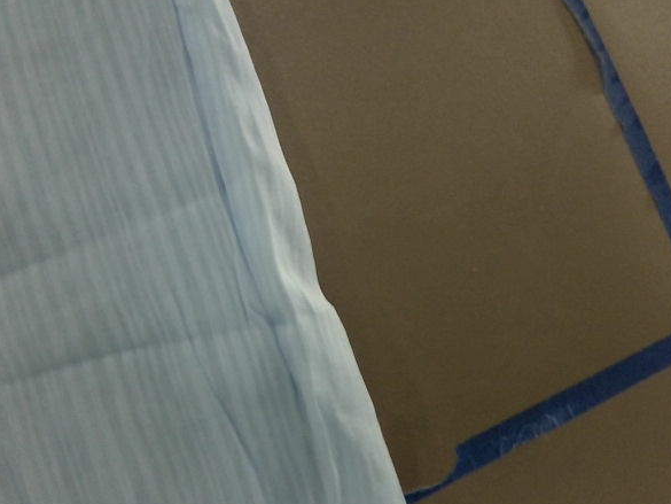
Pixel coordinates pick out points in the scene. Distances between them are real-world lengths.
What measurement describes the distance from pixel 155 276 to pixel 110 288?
0.54 inches

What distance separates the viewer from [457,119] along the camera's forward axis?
0.199m

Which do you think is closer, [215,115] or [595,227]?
[215,115]

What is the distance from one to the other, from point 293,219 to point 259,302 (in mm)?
30

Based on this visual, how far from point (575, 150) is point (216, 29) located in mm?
141

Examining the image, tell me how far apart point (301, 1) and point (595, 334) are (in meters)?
0.163

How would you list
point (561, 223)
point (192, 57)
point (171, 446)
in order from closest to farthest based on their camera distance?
1. point (171, 446)
2. point (192, 57)
3. point (561, 223)

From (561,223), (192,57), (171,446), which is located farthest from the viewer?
(561,223)

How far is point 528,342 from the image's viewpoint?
0.622 ft

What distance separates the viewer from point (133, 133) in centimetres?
17.3

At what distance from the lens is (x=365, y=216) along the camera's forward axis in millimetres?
185

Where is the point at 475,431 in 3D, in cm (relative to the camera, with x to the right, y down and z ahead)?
(4.7, 6.1, 18.0)

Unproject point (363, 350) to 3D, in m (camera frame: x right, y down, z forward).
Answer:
(0.009, 0.033, 0.177)

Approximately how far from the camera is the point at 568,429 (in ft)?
0.614

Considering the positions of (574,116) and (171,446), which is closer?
(171,446)

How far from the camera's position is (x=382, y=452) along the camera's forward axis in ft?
0.550

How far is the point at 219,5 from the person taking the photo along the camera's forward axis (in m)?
0.185

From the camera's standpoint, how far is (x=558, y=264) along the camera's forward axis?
0.647 ft

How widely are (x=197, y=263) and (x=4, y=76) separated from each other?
86mm

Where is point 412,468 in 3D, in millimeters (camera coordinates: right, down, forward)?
(25, 71, 174)

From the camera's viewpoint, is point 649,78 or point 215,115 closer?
point 215,115

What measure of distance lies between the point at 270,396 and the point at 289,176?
0.073 metres

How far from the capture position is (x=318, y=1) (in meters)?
0.196
